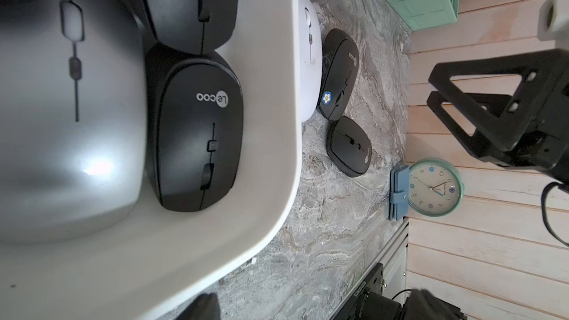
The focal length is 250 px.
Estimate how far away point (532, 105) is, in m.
0.170
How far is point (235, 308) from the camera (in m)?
0.214
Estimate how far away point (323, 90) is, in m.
0.262
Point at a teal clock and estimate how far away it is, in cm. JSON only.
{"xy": [432, 188], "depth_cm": 56.4}
